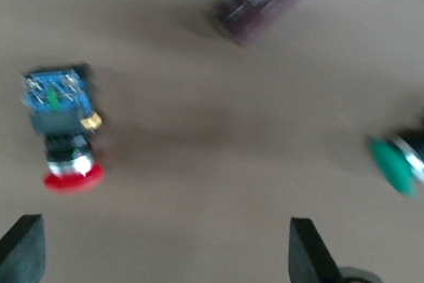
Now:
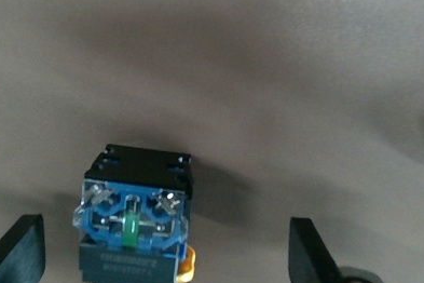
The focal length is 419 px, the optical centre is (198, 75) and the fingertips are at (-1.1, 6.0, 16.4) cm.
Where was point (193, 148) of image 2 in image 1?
[86, 59]
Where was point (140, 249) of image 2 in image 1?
[61, 110]
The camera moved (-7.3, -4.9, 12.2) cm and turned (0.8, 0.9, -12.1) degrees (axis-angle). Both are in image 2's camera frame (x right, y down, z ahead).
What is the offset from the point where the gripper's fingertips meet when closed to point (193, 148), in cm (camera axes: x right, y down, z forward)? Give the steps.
Match in image 1: (86, 59)
Lens distortion: small
Corrected for the turn = (86, 59) rotated by (-0.8, -0.9, 12.1) degrees = (84, 41)
Disparity in x = 84 − 193 = -109 px
Pixels from centre = 84 − 198 = -114 px
Depth = (focal length × move right − pixels from centre × move ahead) / disparity = (419 × (-7.3) − (-114) × 12.2) / (-109) = (-3058.7 − (-1390.8)) / (-109) = -1667.9 / (-109) = 15.3 cm
Right of the camera = (x − centre x) × depth / focal length = (193 − 198) × 15.3 / 419 = -0.2 cm
Down from the camera = (y − centre y) × depth / focal length = (148 − 75) × 15.3 / 419 = 2.7 cm
From the fingertips = (right, down, depth) − fingertips = (-0.2, 2.7, 15.3) − (-1.1, 6.0, 16.4) = (0.9, -3.3, -1.1) cm
Is that point where the fingertips would close? no
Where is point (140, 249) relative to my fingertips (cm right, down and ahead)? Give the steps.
Match in image 1: (61, 110)
Lens distortion: small
Corrected for the turn = (61, 110) rotated by (-0.8, -0.9, 12.1) degrees = (49, 86)
Disparity in y = 86 − 249 = -163 px
Pixels from centre = 86 − 75 = 11 px
Depth = (focal length × move down − pixels from centre × move ahead) / disparity = (419 × (-4.9) − 11 × 12.2) / (-163) = (-2053.1 − 134.2) / (-163) = -2187.3 / (-163) = 13.4 cm
Right of the camera = (x − centre x) × depth / focal length = (140 − 198) × 13.4 / 419 = -1.9 cm
Down from the camera = (y − centre y) × depth / focal length = (249 − 75) × 13.4 / 419 = 5.6 cm
From the fingertips = (right, down, depth) − fingertips = (-1.9, 5.6, 13.4) − (-1.1, 6.0, 16.4) = (-0.8, -0.4, -3.0) cm
Is that point where the fingertips would close? maybe
